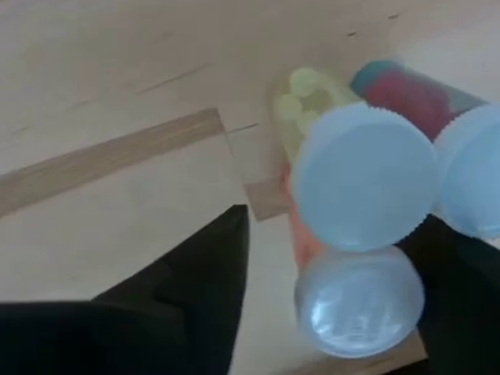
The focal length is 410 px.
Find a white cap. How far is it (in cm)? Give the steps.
Location: (359, 297)
Endpoints: (296, 307), (424, 299)
Size in pixels = √((424 - 296)² + (307 - 299)²) = 128 px
Physical size ≈ 2.5 cm
Distance = focal length × physical size / size in pixels = 410 × 2.5 / 128 = 8.0 cm
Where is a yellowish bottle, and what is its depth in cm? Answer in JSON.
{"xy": [365, 178], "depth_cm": 6.8}
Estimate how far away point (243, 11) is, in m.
0.113
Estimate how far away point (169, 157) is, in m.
0.125
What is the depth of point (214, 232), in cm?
8.6
